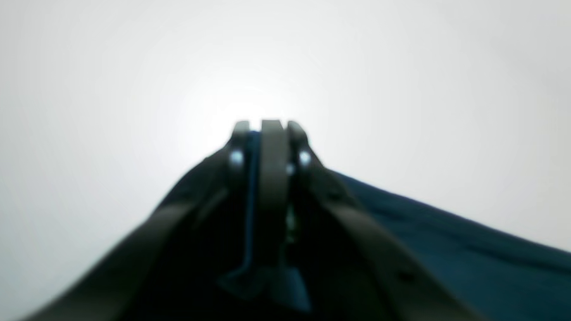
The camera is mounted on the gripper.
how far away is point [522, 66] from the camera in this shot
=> 0.219 metres.
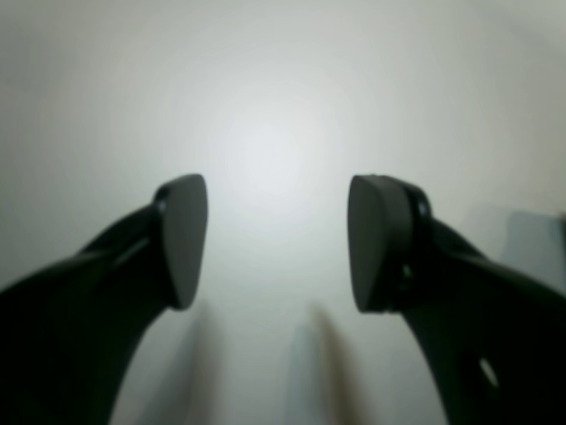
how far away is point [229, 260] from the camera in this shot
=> 0.175 metres.
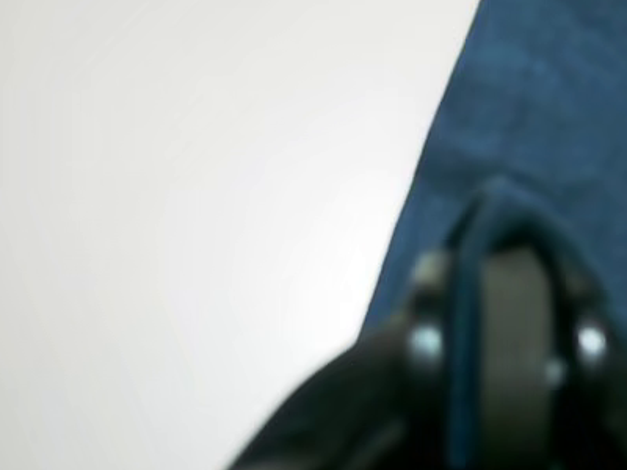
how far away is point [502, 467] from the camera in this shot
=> 0.092 metres.
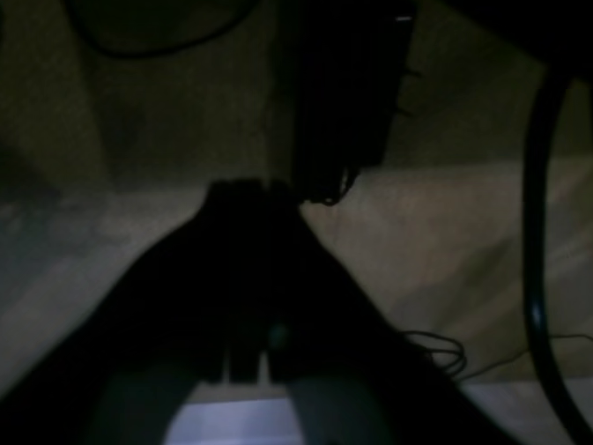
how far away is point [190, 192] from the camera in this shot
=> 0.678 metres.
